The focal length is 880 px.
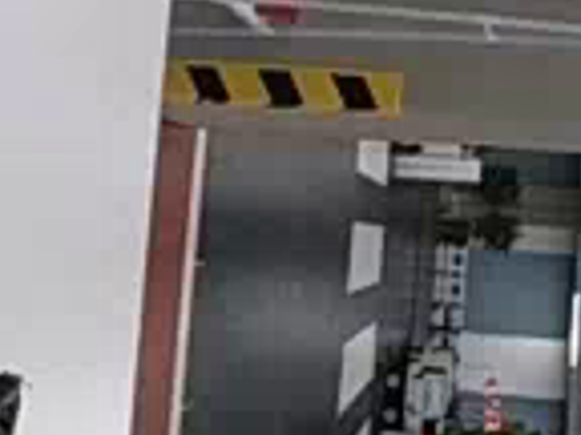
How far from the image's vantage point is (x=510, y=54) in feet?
6.694

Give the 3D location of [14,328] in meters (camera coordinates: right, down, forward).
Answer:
(-0.137, 0.055, 0.459)

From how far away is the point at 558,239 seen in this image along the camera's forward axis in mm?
13132

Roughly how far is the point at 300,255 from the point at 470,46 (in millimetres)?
3073

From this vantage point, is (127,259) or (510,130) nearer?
(127,259)

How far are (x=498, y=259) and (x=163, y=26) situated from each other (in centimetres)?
1321.7

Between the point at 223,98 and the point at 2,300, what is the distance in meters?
1.820

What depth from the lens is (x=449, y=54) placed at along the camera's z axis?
2074 mm

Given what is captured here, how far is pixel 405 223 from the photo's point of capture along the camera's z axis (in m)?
9.959

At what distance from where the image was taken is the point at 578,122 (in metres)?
2.109

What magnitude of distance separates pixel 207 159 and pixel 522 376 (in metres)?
10.851

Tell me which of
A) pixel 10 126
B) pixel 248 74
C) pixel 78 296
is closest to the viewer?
pixel 10 126

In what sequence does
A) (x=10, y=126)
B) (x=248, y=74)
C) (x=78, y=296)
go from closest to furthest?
(x=10, y=126), (x=78, y=296), (x=248, y=74)

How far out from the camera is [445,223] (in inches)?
524.57

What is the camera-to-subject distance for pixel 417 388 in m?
9.333

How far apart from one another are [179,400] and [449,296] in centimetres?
1041.2

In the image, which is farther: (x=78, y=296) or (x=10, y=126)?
(x=78, y=296)

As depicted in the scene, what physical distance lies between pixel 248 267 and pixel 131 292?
348.6 centimetres

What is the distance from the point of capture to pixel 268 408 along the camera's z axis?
4.603m

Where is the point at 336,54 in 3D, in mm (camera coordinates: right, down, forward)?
(117, -403, 2129)

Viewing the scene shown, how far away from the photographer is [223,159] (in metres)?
3.669

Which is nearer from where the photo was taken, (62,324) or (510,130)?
(62,324)

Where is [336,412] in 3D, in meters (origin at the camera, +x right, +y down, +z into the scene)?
(0.355, 1.427, 6.535)
